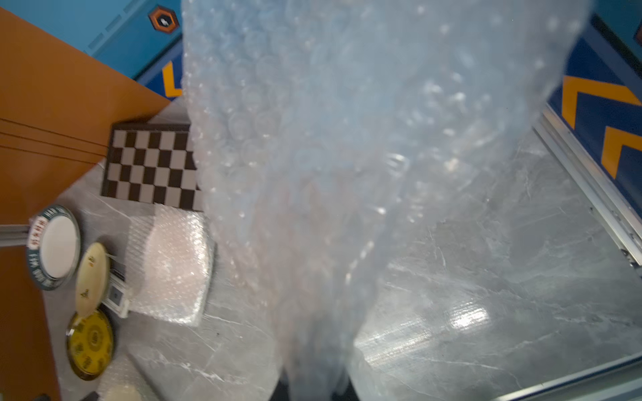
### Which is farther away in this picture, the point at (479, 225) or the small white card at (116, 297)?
That's the small white card at (116, 297).

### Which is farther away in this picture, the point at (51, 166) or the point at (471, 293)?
That's the point at (51, 166).

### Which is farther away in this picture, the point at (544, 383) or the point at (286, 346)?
That's the point at (544, 383).

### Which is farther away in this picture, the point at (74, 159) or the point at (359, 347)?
That's the point at (74, 159).

